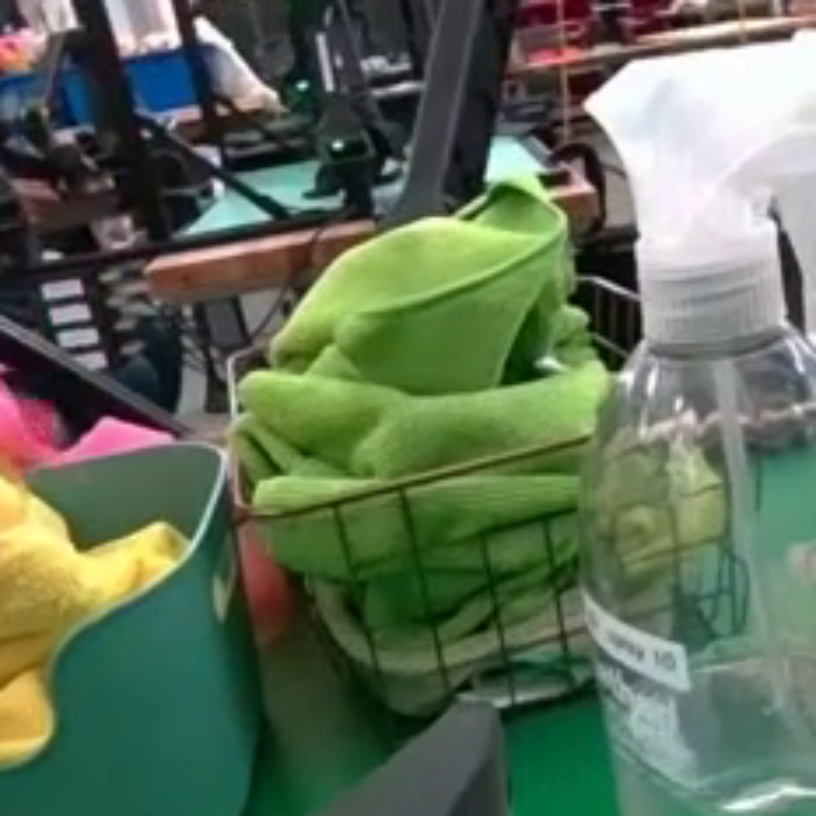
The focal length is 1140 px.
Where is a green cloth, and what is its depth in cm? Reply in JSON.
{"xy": [432, 372], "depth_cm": 43.9}
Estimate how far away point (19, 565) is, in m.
0.37
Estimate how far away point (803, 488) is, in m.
0.26
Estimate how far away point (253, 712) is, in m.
0.47
